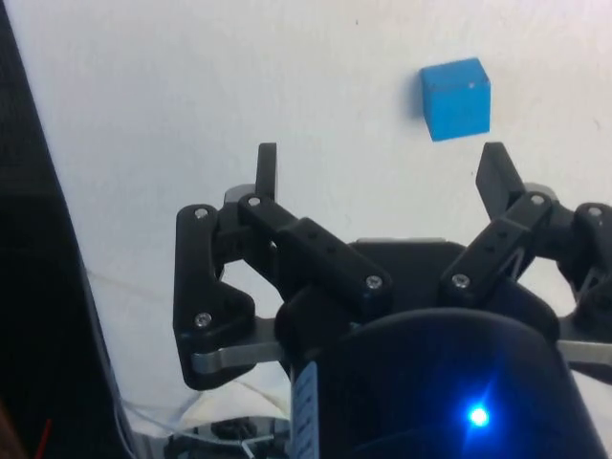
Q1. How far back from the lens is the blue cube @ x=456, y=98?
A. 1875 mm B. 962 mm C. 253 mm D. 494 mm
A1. D

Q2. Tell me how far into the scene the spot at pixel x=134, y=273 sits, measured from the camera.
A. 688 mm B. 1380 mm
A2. A

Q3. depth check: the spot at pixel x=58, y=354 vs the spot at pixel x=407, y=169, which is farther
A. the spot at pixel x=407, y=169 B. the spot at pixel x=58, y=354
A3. B

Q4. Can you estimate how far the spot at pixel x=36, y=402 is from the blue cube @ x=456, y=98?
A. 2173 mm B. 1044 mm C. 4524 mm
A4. B

